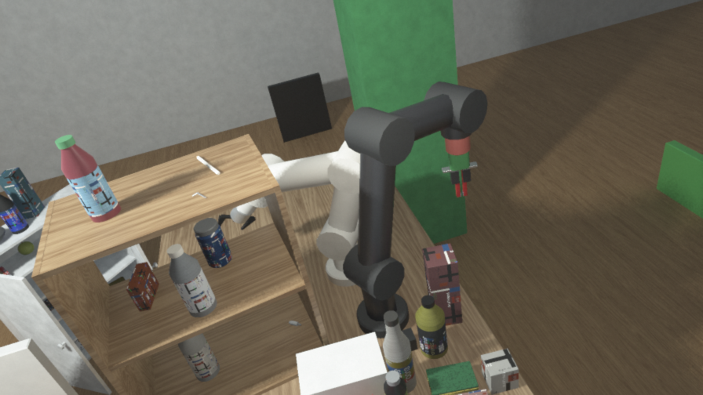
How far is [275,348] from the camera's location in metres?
1.30

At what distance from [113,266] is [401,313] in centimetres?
175.5

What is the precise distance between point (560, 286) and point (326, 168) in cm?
145.9

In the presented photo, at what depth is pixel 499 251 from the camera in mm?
2455

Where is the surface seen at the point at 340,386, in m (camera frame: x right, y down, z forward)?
(-0.025, 0.420, 1.091)

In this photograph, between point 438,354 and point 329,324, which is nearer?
point 438,354

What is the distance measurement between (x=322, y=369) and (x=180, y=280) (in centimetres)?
38.3

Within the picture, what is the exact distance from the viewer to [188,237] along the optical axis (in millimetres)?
1818

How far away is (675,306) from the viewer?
2.01 metres

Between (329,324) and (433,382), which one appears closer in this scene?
(433,382)

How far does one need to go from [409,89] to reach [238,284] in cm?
127.5

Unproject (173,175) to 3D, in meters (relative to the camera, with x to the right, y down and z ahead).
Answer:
(-0.386, -0.048, 1.066)

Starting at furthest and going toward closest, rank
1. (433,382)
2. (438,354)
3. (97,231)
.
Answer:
(438,354)
(433,382)
(97,231)

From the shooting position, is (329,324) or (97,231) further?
(329,324)

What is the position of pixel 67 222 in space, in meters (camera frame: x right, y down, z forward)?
(-0.564, 0.051, 0.978)

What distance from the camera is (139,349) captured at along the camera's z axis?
1.02 metres

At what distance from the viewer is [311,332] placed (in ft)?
4.33

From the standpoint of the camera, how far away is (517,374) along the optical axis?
1068 millimetres

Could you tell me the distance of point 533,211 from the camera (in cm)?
265.8

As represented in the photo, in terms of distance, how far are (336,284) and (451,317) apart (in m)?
0.37

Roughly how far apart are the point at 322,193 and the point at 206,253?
778 millimetres

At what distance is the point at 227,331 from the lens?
1.38 metres

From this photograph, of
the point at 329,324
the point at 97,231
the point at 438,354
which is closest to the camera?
the point at 97,231
